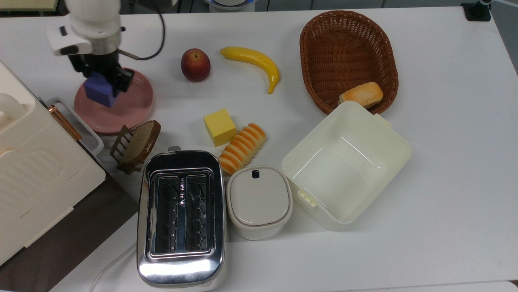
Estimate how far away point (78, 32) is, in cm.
63.7
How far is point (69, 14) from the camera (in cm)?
63.3
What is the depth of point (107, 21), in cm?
62.2
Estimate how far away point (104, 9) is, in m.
0.59
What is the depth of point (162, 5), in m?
0.67
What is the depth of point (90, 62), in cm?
71.4
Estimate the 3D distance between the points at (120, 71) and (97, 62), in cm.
6.3
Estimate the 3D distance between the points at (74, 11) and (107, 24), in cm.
5.5
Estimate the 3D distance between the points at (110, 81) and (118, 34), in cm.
14.8
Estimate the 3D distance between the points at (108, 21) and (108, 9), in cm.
2.8
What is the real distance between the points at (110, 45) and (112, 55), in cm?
4.0
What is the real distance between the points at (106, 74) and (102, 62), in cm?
5.8
